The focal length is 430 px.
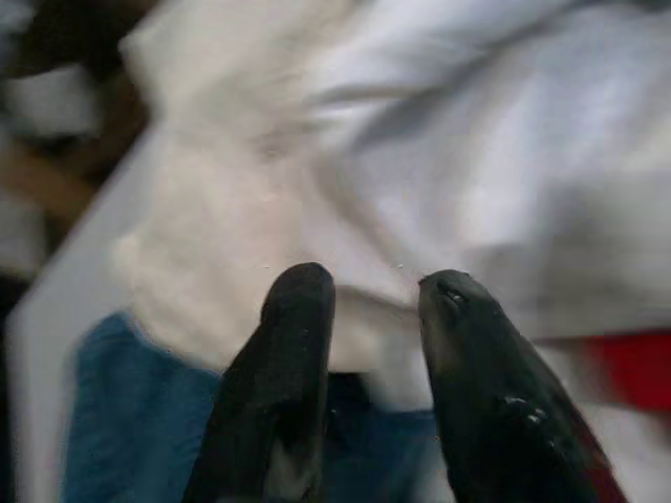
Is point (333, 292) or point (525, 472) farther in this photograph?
point (333, 292)

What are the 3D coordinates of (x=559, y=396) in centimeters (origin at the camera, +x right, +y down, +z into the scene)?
(3.2, 2.1, 6.3)

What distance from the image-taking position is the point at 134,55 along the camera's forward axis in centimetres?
36.2

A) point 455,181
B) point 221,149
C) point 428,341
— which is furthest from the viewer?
point 221,149

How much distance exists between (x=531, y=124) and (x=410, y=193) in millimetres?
42

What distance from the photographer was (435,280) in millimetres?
90

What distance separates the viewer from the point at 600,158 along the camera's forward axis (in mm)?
113

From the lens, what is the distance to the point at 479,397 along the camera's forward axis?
64 millimetres

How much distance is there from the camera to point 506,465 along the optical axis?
2.38 inches

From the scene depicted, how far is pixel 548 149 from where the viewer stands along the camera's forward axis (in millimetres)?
118

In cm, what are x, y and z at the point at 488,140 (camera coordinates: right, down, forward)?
(4.4, -3.4, 12.8)

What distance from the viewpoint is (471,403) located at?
0.065m

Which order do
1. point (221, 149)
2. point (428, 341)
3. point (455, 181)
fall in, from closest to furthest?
point (428, 341) < point (455, 181) < point (221, 149)

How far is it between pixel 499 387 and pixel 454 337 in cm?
1.3

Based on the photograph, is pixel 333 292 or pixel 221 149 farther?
pixel 221 149

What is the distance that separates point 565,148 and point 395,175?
0.051m

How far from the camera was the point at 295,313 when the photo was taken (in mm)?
76

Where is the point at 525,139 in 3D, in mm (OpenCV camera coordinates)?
(53, -32, 121)

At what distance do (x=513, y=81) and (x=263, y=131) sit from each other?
0.383 feet

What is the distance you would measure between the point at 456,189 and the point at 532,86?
39 millimetres

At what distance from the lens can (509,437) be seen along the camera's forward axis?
6.0cm

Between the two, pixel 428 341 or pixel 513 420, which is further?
pixel 428 341

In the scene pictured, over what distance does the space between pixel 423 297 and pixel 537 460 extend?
0.041 m
